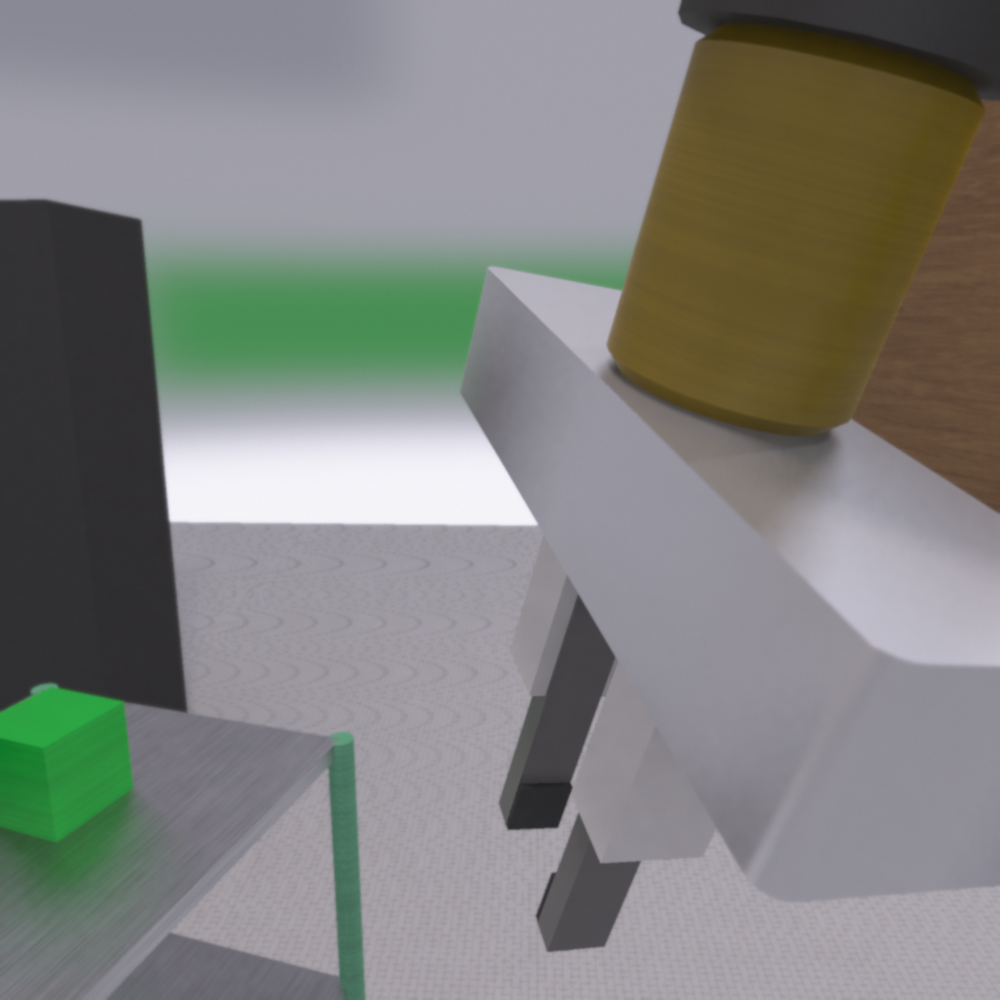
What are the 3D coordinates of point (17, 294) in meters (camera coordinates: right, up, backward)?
(-0.986, 0.420, -1.730)

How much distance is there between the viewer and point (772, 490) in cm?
11.3

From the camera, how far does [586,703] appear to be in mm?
203

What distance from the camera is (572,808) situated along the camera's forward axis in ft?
6.68

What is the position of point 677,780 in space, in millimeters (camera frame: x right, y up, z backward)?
(32, -51, -153)

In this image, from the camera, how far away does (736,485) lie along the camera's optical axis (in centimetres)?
11.2

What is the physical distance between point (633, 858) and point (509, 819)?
6.0 centimetres

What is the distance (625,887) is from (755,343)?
12.0cm

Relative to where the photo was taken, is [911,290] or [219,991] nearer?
[219,991]

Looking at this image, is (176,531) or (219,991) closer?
(219,991)

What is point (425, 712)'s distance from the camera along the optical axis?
2512mm

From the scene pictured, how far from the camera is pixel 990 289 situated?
4.13 meters

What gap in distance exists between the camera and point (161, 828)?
1.463 feet

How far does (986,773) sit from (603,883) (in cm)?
10.7

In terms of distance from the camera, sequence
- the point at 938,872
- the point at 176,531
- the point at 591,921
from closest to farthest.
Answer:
the point at 938,872
the point at 591,921
the point at 176,531

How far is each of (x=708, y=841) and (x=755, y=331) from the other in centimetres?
9.8

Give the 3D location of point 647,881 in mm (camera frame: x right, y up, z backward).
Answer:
(310, -802, -1780)

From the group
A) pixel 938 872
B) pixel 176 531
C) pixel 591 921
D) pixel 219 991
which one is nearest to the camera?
pixel 938 872

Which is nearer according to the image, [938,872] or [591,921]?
[938,872]

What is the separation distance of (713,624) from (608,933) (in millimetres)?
116

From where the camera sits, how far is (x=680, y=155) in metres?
0.13

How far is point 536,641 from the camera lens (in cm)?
19.7
